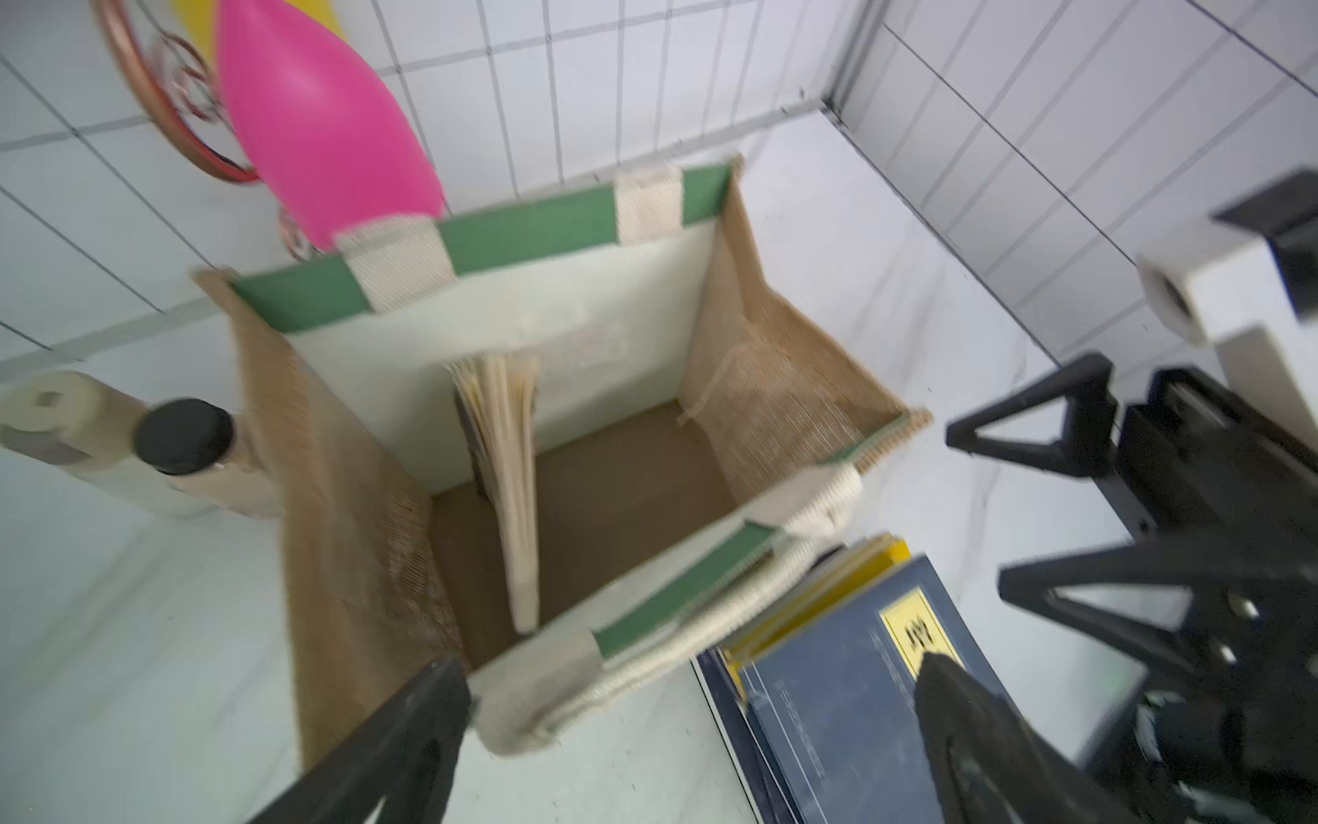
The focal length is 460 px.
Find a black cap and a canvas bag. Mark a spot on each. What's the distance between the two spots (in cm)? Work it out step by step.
Black cap: at (185, 430), depth ≈ 27.8 cm
Canvas bag: at (716, 424), depth ≈ 37.4 cm
Offset in the image plane ≈ 32.7 cm
Depth offset = 37.4 − 27.8 = 9.6 cm
Total distance = √(offset in the image plane² + depth offset²) = √(32.7² + 9.6²) = 34.1 cm
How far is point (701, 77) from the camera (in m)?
0.548
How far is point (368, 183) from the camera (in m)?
0.240
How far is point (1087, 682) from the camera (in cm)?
41.5
